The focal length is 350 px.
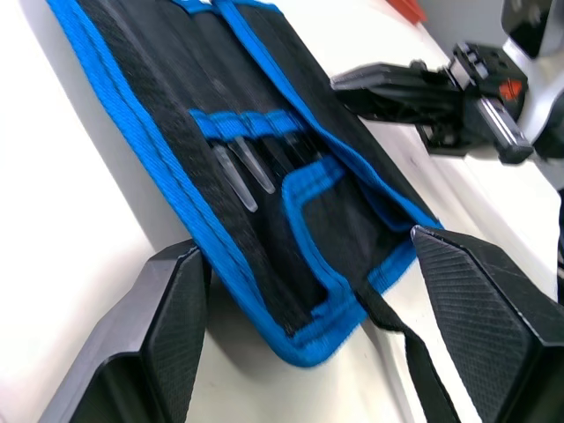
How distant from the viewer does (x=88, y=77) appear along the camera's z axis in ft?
0.338

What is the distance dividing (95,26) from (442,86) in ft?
0.582

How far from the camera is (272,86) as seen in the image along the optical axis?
174 millimetres

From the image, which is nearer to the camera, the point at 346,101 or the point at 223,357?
the point at 223,357

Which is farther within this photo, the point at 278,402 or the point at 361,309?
the point at 361,309

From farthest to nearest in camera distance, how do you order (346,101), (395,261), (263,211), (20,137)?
1. (346,101)
2. (395,261)
3. (263,211)
4. (20,137)

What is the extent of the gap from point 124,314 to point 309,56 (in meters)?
0.189

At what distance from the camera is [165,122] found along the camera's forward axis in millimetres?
107

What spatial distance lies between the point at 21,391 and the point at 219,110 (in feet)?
0.341

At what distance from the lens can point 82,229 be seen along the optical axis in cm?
8.8

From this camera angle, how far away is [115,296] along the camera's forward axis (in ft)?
0.275

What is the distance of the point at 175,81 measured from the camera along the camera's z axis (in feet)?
0.419

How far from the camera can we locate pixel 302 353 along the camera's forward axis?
9.7 centimetres

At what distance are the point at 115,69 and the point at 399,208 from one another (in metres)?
0.134

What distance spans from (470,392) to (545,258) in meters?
0.371

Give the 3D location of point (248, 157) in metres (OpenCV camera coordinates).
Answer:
(-0.012, -0.020, 0.130)

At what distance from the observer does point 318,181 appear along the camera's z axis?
0.152 metres

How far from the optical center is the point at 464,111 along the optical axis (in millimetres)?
202

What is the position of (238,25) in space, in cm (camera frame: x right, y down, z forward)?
(-2.2, -9.6, 17.9)

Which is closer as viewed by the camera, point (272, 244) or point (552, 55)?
point (272, 244)

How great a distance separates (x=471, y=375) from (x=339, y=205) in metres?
0.089

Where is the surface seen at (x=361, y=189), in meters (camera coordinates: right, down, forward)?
(0.040, -0.011, 0.172)

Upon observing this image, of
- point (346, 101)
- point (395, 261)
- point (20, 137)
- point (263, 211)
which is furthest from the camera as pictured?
point (346, 101)
